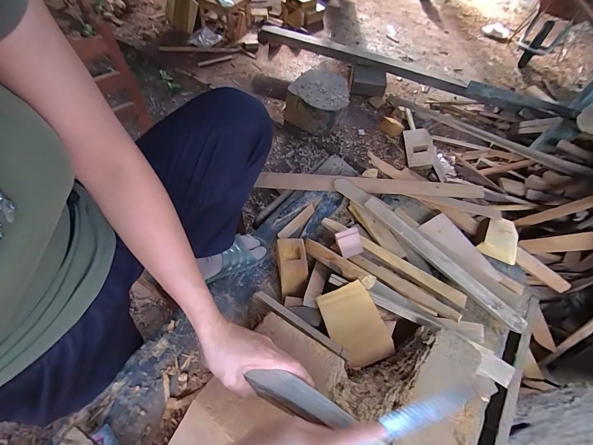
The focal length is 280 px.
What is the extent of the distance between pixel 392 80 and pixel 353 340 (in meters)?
2.25

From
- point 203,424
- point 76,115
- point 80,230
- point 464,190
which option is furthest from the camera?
point 464,190

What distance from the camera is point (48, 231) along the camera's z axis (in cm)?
21.5

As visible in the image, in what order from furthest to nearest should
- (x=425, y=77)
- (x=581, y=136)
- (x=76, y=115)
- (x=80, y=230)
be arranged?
(x=425, y=77), (x=581, y=136), (x=80, y=230), (x=76, y=115)

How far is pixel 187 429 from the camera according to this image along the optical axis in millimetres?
414

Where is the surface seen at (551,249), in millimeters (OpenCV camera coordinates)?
(1033, 109, 1141)

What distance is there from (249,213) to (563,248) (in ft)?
4.62

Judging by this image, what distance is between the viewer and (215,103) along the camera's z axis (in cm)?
38.8

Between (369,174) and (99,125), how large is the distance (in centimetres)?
69.2

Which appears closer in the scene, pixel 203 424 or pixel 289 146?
pixel 203 424

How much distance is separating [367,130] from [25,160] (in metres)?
1.87

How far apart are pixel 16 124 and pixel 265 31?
2404 millimetres

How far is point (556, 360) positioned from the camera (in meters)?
1.05

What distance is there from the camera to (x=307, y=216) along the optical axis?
77.4 cm

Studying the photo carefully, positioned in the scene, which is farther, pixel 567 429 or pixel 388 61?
pixel 388 61

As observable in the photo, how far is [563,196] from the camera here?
4.468 feet

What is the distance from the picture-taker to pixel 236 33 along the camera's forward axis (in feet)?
7.80

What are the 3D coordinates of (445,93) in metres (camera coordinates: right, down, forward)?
(1.116, -0.968, 2.110)

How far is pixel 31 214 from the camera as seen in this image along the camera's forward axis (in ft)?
0.64

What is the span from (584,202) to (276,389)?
144.3 cm

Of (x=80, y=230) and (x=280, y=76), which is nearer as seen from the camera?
(x=80, y=230)

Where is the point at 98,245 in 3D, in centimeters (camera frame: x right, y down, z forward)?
(-25.0, 2.9, 35.6)

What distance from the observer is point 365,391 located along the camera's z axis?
468mm
